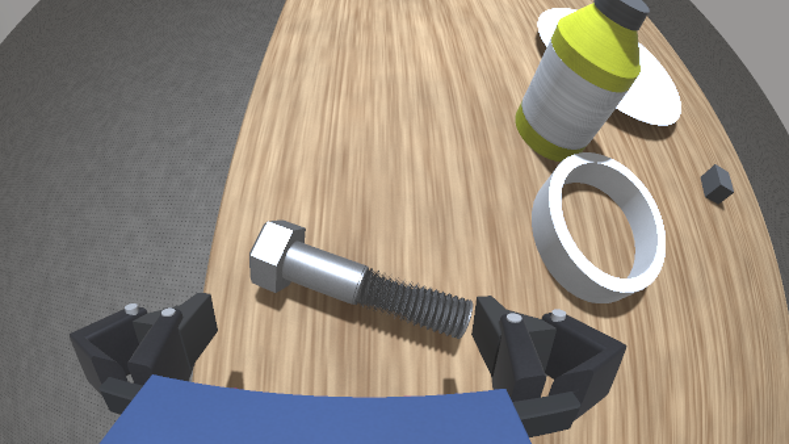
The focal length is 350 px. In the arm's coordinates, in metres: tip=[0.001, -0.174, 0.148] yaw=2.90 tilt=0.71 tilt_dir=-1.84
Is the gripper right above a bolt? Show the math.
Bolt: at (349, 280)
Going straight down, the gripper lands at: (347, 338)
Offset right in the picture ≈ 0.003 m
Offset up in the picture ≈ 0.023 m
Picture right, in the arm's axes = (cos(yaw), sin(yaw)) = (cos(2.90), sin(2.90)) = (-0.971, 0.239)
Picture up, in the arm's axes = (-sin(yaw), cos(yaw)) = (-0.239, -0.971)
Move = offset right × picture right + offset up × picture up = 0.003 × (-0.971, 0.239) + 0.023 × (-0.239, -0.971) = (-0.008, -0.022) m
New position = tip + move = (0.001, -0.174) + (-0.008, -0.022) = (-0.007, -0.196) m
Length of the move = √((-0.008)² + (-0.022)²) = 0.023 m
Lined up (within 0.02 m)? 0.023 ≥ 0.02, so no
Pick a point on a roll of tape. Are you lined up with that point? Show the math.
Roll of tape: at (562, 247)
Going straight down, the gripper lands at: (347, 338)
Offset right in the picture ≈ 0.111 m
Offset up in the picture ≈ 0.039 m
Picture right, in the arm's axes = (cos(yaw), sin(yaw)) = (cos(2.90), sin(2.90)) = (-0.971, 0.239)
Picture up, in the arm's axes = (-sin(yaw), cos(yaw)) = (-0.239, -0.971)
Move = offset right × picture right + offset up × picture up = 0.111 × (-0.971, 0.239) + 0.039 × (-0.239, -0.971) = (-0.117, -0.011) m
New position = tip + move = (0.001, -0.174) + (-0.117, -0.011) = (-0.116, -0.185) m
Length of the move = √((-0.117)² + (-0.011)²) = 0.118 m
Lined up (within 0.02 m)? 0.118 ≥ 0.02, so no
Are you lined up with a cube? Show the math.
Cube: at (717, 184)
Going straight down, the gripper lands at: (347, 338)
Offset right in the picture ≈ 0.310 m
Offset up in the picture ≈ 0.092 m
Picture right, in the arm's axes = (cos(yaw), sin(yaw)) = (cos(2.90), sin(2.90)) = (-0.971, 0.239)
Picture up, in the arm's axes = (-sin(yaw), cos(yaw)) = (-0.239, -0.971)
Move = offset right × picture right + offset up × picture up = 0.310 × (-0.971, 0.239) + 0.092 × (-0.239, -0.971) = (-0.323, -0.015) m
New position = tip + move = (0.001, -0.174) + (-0.323, -0.015) = (-0.322, -0.189) m
Length of the move = √((-0.323)² + (-0.015)²) = 0.323 m
Lined up (within 0.02 m)? 0.323 ≥ 0.02, so no
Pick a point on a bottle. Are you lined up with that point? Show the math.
Bottle: at (583, 74)
Going straight down, the gripper lands at: (347, 338)
Offset right in the picture ≈ 0.125 m
Offset up in the picture ≈ 0.118 m
Picture right, in the arm's axes = (cos(yaw), sin(yaw)) = (cos(2.90), sin(2.90)) = (-0.971, 0.239)
Picture up, in the arm's axes = (-sin(yaw), cos(yaw)) = (-0.239, -0.971)
Move = offset right × picture right + offset up × picture up = 0.125 × (-0.971, 0.239) + 0.118 × (-0.239, -0.971) = (-0.150, -0.085) m
New position = tip + move = (0.001, -0.174) + (-0.150, -0.085) = (-0.149, -0.259) m
Length of the move = √((-0.150)² + (-0.085)²) = 0.172 m
Lined up (within 0.02 m)? 0.172 ≥ 0.02, so no
